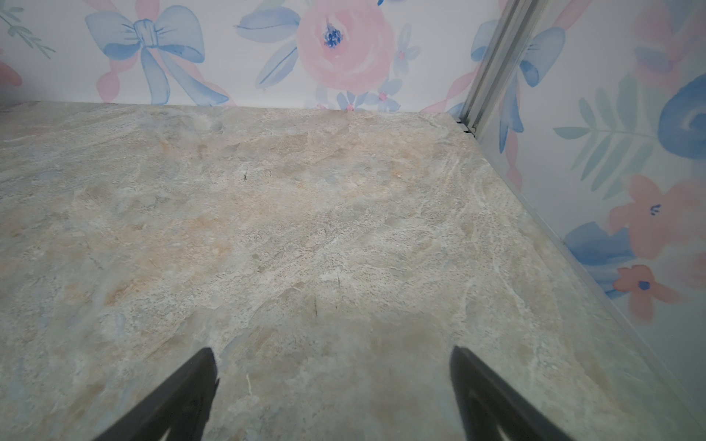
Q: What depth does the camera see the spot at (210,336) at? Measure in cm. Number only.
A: 16.8
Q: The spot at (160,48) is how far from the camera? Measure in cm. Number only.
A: 34.6
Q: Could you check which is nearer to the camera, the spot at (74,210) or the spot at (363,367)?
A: spot at (363,367)
